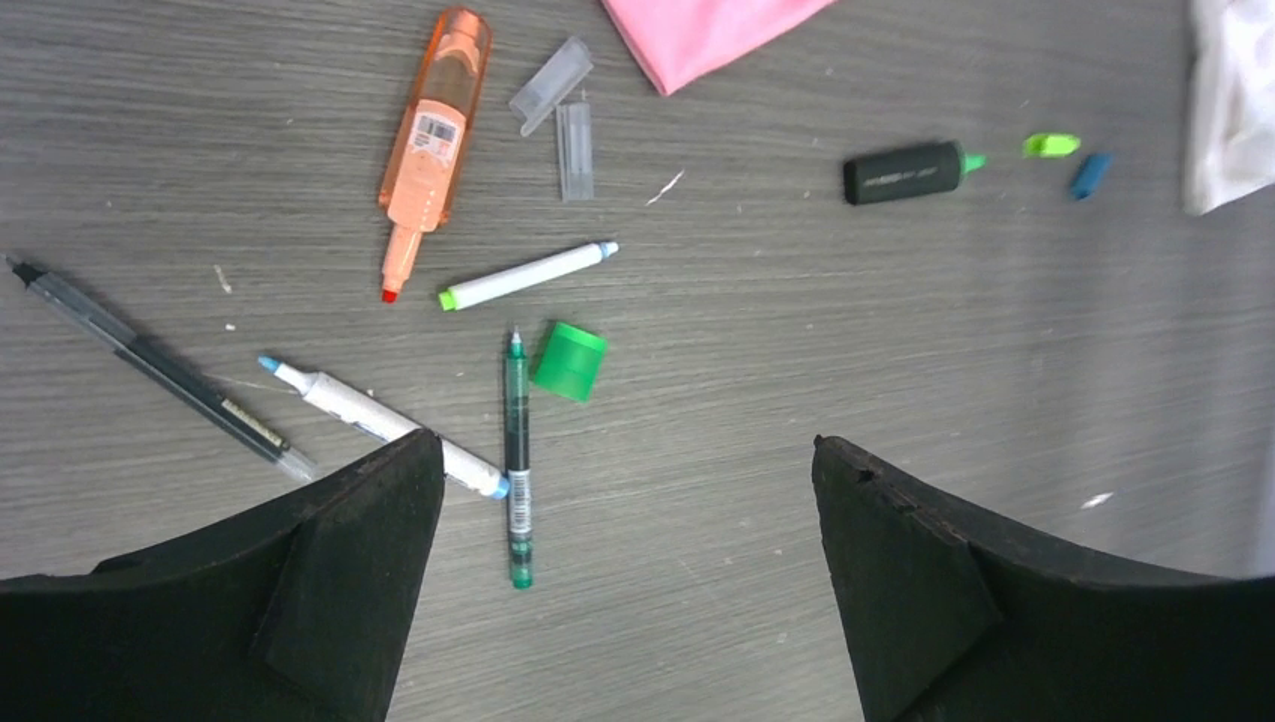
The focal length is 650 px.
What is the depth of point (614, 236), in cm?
30.0
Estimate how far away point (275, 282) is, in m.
0.245
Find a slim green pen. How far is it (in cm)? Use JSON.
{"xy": [517, 459], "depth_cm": 29.1}
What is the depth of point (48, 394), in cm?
22.2
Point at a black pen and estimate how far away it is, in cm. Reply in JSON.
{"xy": [151, 369], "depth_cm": 22.7}
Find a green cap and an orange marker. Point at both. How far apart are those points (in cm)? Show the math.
Green cap: at (570, 361), depth ≈ 28.7 cm
Orange marker: at (429, 143), depth ≈ 24.6 cm
Gap across the image ≈ 9.7 cm
Depth gap = 28.7 - 24.6 = 4.1 cm
Total distance = √(gap across the image² + depth gap²) = √(9.7² + 4.1²) = 10.5 cm
